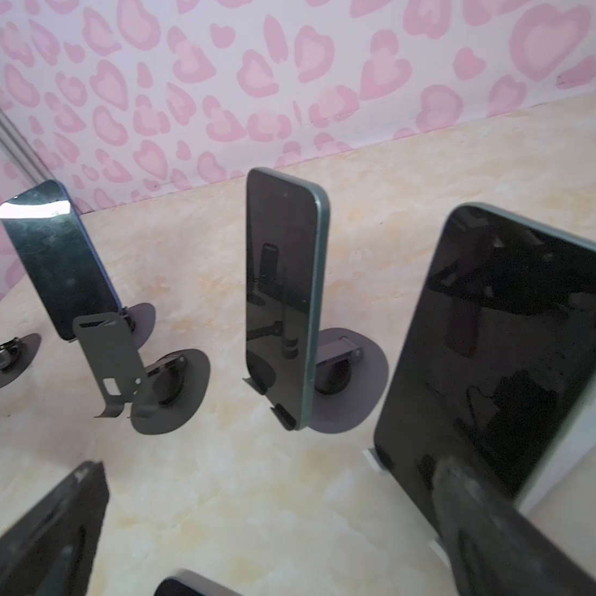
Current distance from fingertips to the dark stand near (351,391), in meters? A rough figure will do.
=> 0.19 m.
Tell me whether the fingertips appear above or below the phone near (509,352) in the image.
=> Below.
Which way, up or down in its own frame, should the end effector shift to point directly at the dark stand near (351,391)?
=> Down.
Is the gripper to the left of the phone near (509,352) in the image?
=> Yes.
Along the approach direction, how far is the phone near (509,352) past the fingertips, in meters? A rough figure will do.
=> 0.05 m.
